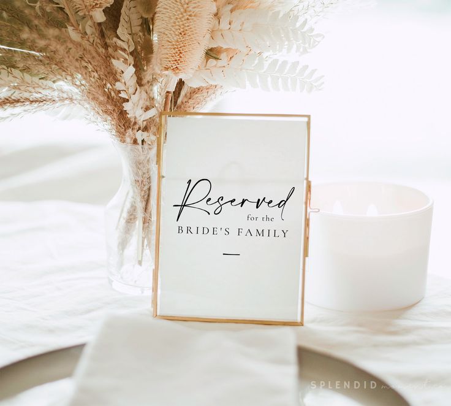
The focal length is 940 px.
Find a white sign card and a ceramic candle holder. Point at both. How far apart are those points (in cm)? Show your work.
White sign card: at (232, 218), depth ≈ 84.7 cm
Ceramic candle holder: at (368, 246), depth ≈ 84.7 cm
Difference across the image ≈ 12.5 cm
Depth difference = 84.7 - 84.7 = 0.0 cm
Total distance = √(difference across the image² + depth difference²) = √(12.5² + 0.0²) = 12.5 cm
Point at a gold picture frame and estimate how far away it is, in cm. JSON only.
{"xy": [157, 225], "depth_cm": 85.0}
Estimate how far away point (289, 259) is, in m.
0.844
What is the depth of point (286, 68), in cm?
81.7
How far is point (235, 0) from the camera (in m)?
0.810
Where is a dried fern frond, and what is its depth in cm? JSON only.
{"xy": [257, 73], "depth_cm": 81.6}
